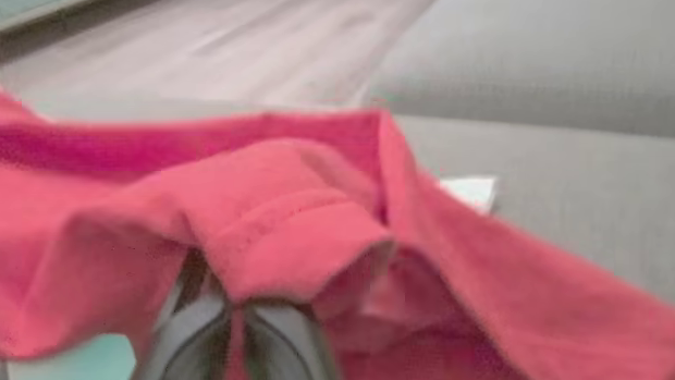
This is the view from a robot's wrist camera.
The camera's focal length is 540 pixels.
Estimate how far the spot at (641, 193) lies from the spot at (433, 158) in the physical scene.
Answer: roughly 10.7 centimeters
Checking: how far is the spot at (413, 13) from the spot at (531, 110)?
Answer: roughly 164.1 centimeters
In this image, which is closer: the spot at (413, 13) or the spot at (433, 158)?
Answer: the spot at (433, 158)
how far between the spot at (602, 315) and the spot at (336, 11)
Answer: roughly 217.3 centimeters
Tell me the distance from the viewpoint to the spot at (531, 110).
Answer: roughly 57.2 centimeters
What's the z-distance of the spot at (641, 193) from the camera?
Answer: roughly 31.1 centimeters
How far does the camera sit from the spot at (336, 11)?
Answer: roughly 222.9 centimeters
